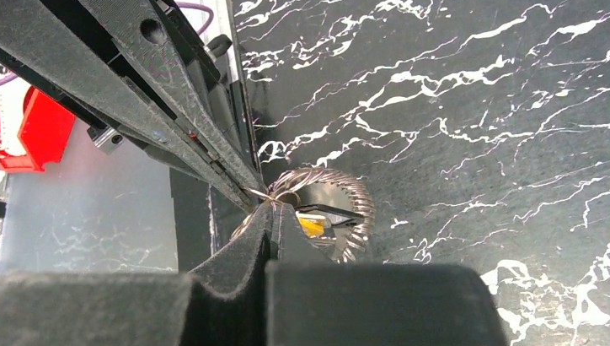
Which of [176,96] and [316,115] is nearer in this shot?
[176,96]

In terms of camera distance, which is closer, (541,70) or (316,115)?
(541,70)

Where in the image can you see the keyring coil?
(355, 198)

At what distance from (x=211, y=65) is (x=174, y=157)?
55 mm

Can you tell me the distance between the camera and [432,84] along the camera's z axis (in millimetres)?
379

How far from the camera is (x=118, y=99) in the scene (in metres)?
0.14

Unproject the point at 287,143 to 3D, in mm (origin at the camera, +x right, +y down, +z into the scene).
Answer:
(-21, -34, 428)

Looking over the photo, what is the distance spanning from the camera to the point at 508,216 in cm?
31.1

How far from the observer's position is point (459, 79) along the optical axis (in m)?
0.37

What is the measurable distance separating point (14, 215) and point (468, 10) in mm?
757

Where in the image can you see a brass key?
(313, 228)

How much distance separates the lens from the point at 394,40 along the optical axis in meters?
0.42

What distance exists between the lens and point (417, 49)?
1.313 ft

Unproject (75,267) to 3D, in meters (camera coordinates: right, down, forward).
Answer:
(-0.326, 0.134, 0.506)

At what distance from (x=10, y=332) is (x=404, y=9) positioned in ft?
1.53

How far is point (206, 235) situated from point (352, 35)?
0.30 m

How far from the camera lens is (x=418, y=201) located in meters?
0.34

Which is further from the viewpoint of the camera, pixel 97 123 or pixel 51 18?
pixel 97 123

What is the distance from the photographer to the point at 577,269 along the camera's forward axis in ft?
0.92
